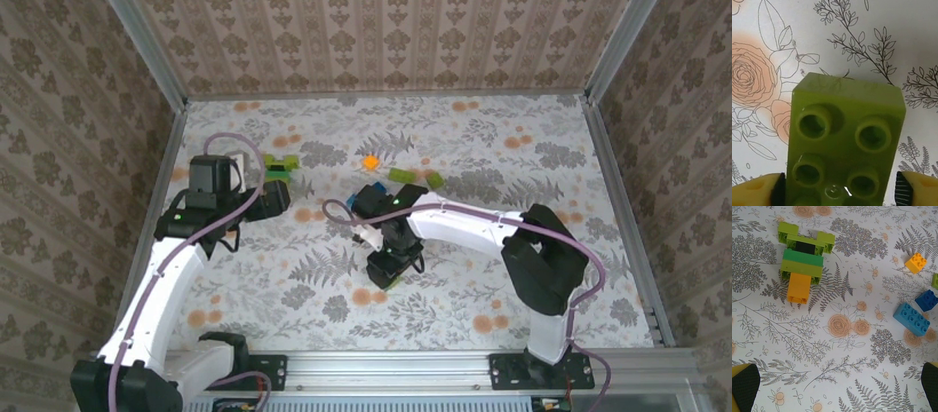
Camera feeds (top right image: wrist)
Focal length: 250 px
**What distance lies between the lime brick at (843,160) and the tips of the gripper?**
1.6 cm.

